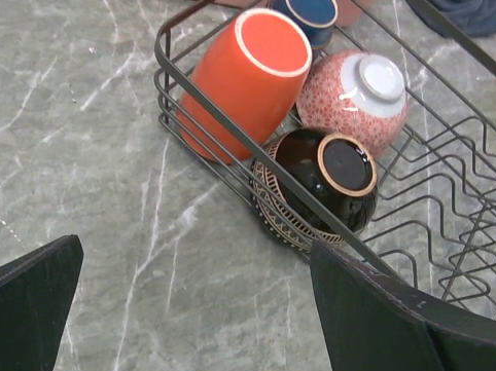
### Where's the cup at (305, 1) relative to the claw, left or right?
right

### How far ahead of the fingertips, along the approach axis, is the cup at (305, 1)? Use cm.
25.6

